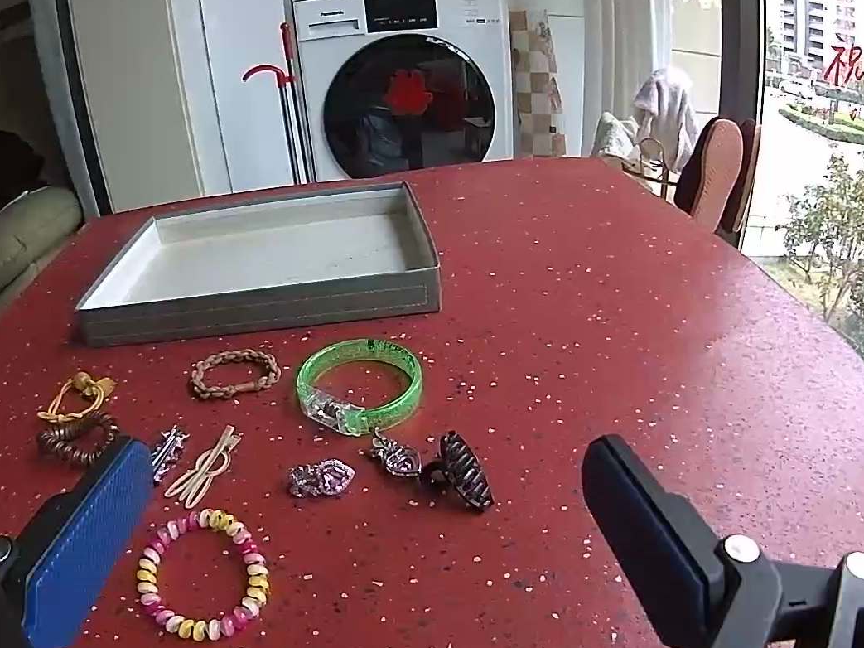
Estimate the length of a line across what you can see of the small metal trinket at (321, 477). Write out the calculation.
Physical size ≈ 3.2 cm
Edge pixels: (289, 479), (353, 477)
Size in pixels = √((353 - 289)² + (479 - 477)²) = 64 px
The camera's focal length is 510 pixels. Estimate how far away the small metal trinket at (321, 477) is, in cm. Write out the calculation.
Distance = focal length × physical size / size in pixels = 510 × 3.2 / 64 = 25.5 cm
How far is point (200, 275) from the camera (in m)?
0.464
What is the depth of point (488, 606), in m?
0.176
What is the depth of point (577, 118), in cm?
151.1
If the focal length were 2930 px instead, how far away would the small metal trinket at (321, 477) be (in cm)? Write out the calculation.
Distance = focal length × physical size / size in pixels = 2930 × 3.2 / 64 = 146.5 cm
